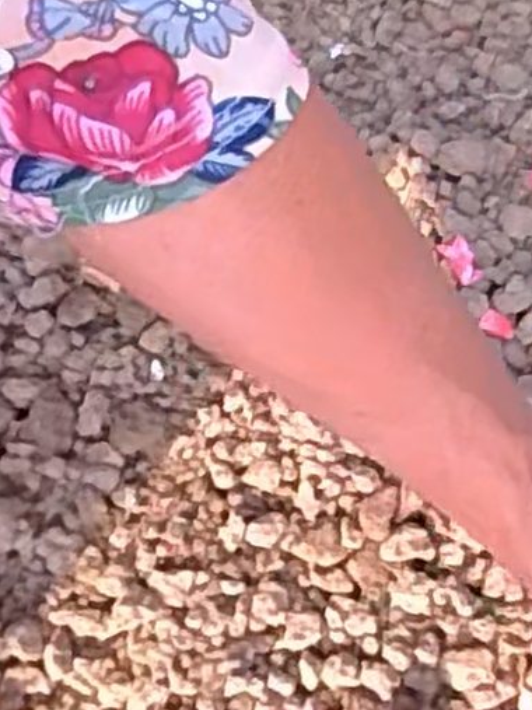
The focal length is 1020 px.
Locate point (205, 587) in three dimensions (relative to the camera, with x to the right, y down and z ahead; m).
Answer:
(-0.022, 0.089, 0.416)

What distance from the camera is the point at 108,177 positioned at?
8.90 inches

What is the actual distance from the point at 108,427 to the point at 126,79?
251 millimetres

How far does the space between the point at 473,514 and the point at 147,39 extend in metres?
0.159

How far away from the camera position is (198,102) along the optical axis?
0.712ft

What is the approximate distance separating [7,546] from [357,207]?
24.5cm

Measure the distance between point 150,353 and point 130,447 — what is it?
40 mm

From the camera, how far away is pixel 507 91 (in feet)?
1.480

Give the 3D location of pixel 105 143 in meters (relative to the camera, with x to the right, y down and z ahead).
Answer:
(-0.033, -0.045, 0.216)

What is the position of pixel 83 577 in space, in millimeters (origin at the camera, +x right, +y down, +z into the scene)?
(-70, 86, 426)

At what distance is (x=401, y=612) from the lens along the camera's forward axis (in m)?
0.404

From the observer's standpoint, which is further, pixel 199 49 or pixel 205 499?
pixel 205 499

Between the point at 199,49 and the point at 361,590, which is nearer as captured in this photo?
the point at 199,49

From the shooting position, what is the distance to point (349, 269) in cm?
24.8

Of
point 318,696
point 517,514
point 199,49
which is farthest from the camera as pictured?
point 318,696

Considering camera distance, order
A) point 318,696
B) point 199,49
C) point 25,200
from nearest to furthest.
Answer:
point 199,49 < point 25,200 < point 318,696

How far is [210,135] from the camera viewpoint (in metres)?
0.219

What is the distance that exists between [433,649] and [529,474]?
0.138m

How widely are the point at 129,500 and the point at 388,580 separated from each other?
0.360ft

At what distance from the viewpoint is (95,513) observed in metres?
0.433

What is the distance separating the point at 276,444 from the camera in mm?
433

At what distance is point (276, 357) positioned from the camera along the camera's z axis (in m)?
0.262
